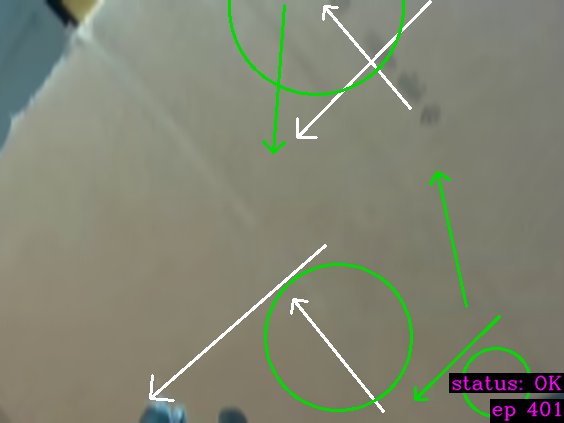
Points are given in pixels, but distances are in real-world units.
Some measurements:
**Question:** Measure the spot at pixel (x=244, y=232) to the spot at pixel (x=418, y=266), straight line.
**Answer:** 0.158 meters.

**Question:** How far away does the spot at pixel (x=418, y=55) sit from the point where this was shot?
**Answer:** 0.439 meters.

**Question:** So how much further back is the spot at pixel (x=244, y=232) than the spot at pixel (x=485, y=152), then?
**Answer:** 0.120 meters.

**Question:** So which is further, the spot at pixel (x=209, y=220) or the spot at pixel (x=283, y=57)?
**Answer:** The spot at pixel (x=209, y=220).

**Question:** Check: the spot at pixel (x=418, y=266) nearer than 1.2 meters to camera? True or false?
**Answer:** True.

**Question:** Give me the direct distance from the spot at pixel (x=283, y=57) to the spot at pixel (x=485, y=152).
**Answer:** 0.163 meters.

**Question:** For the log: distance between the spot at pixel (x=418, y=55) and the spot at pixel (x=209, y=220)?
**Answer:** 0.245 meters.

